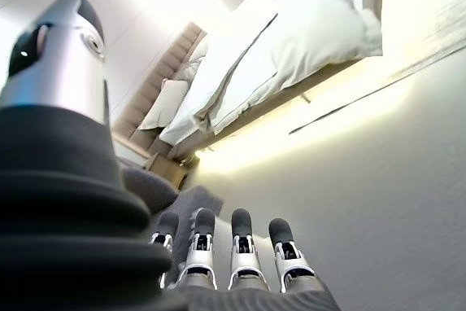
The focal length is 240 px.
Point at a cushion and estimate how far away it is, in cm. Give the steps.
Location: (164, 108)
Edge pixels: (153, 128), (180, 80)
Apparent size = √((180 - 153)² + (128 - 80)²) = 55 px
Physical size ≈ 62.1 cm
Depth = focal length × physical size / apparent size = 240 × 62.1 / 55 = 271.0 cm
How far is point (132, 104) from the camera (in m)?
2.56
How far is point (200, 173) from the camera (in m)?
2.10
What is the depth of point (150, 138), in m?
2.60
